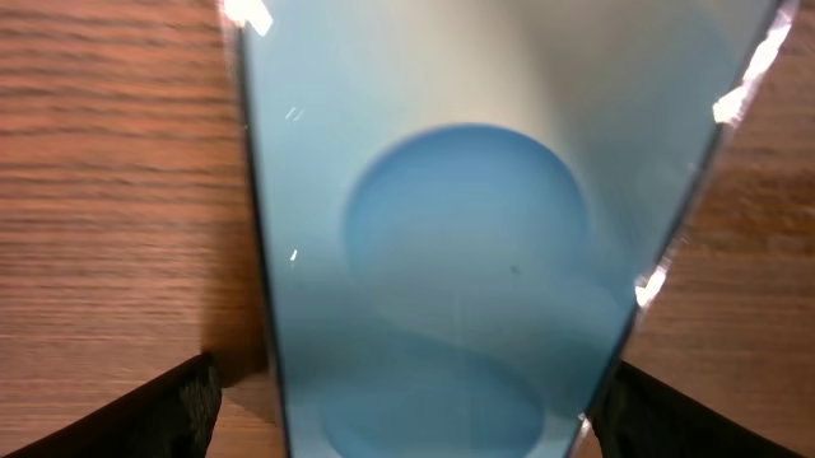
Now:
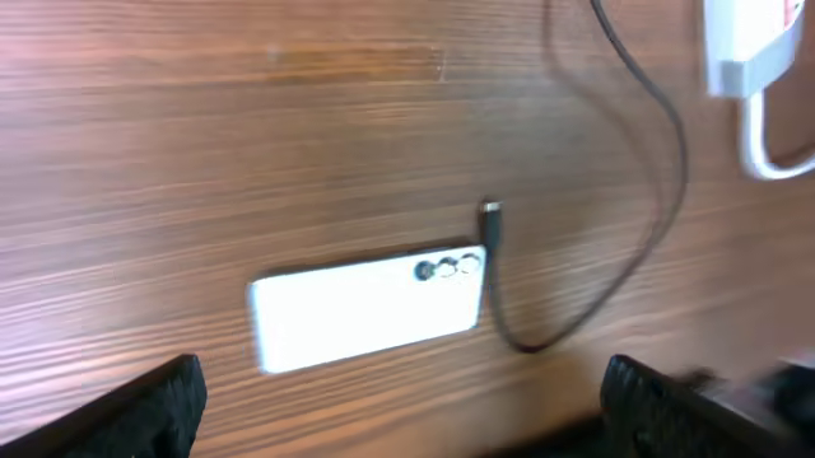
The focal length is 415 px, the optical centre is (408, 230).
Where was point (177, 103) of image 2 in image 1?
[184, 248]
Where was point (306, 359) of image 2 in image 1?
out of view
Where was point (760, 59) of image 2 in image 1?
out of view
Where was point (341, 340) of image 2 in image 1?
out of view
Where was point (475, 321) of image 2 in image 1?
out of view
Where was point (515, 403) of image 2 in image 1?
out of view
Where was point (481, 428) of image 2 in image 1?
out of view
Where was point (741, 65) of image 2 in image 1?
out of view
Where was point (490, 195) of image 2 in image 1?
out of view
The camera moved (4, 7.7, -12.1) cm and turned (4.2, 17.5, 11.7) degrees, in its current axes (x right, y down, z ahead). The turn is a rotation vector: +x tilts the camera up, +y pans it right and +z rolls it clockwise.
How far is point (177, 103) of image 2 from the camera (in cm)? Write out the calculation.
Same point in image 1: (184, 248)
Lens distortion: small
Corrected for the turn = (184, 248) rotated by (-4.2, -17.5, -11.7) degrees = (-8, 360)
Parallax in y = 360 - 103 = 257 px
Pixels from centre = 360 - 230 = 130 px
Depth = (focal length * move down - pixels from centre * move ahead) / parallax = (415 * 7.7 - 130 * (-12.1)) / 257 = (3195.5 - (-1573)) / 257 = 4768.5 / 257 = 18.6 cm
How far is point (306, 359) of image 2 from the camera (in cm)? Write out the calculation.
Same point in image 1: out of view, so can't triangulate
Estimated depth ≈ 26.3 cm
